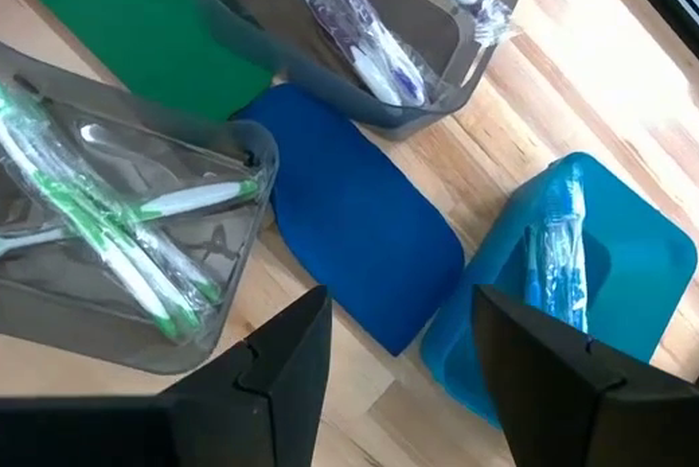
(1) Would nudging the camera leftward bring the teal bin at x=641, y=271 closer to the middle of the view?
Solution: No
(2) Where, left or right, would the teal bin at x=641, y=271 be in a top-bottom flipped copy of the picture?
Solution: Right
